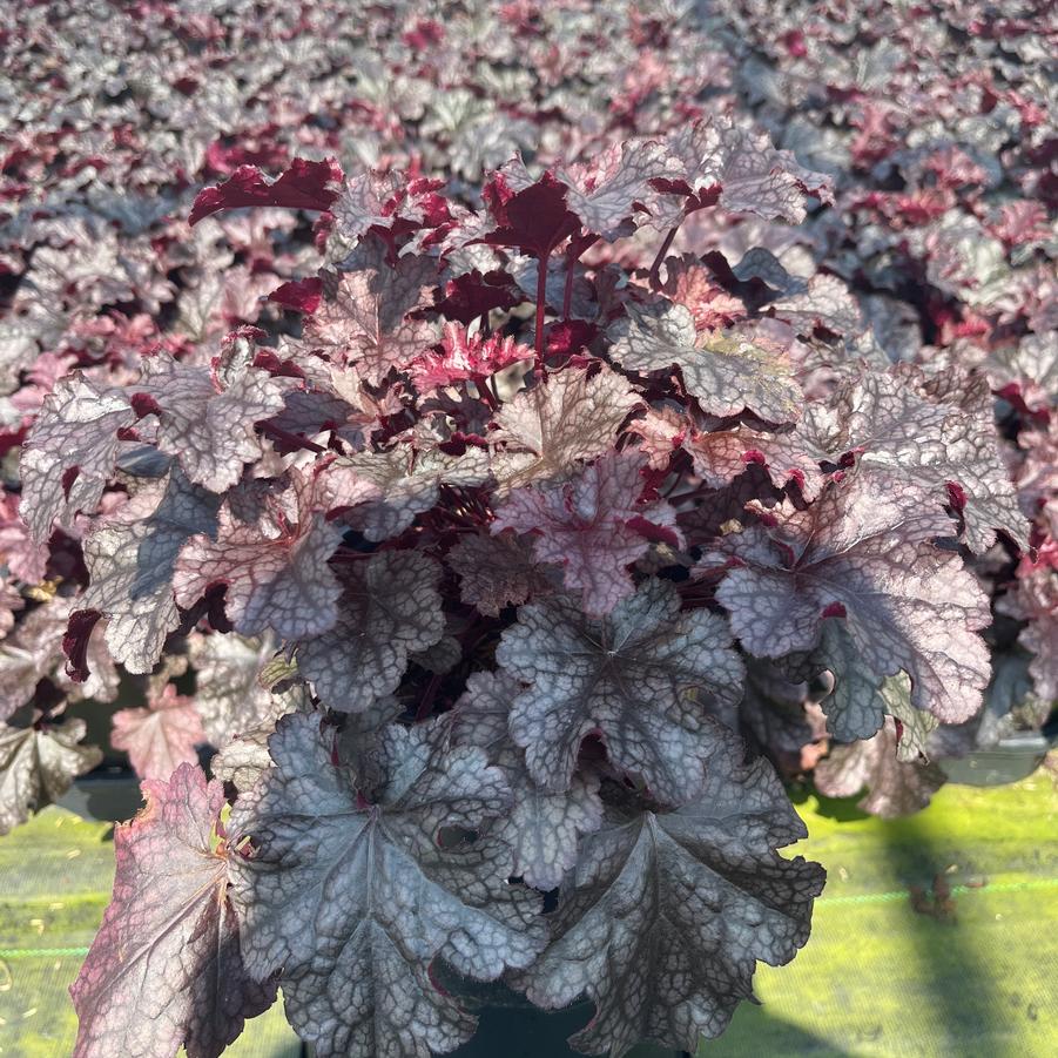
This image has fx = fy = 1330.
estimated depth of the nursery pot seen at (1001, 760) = 79.2 cm
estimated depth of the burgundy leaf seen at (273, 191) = 53.9 cm
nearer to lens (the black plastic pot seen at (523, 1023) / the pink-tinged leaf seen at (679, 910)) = The pink-tinged leaf
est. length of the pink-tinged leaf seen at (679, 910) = 12.2 cm
